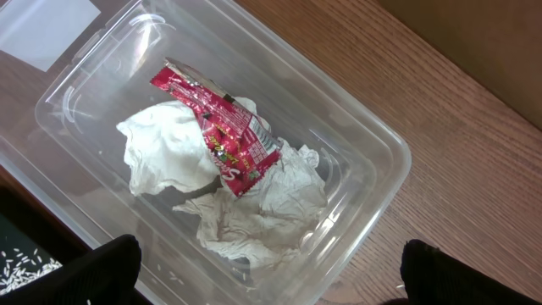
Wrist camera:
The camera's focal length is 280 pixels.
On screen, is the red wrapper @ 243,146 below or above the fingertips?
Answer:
above
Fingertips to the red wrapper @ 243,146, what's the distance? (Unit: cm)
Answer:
15.9
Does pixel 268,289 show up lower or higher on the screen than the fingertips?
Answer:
lower
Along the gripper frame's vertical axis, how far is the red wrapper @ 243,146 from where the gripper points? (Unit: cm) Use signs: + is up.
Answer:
-3.2
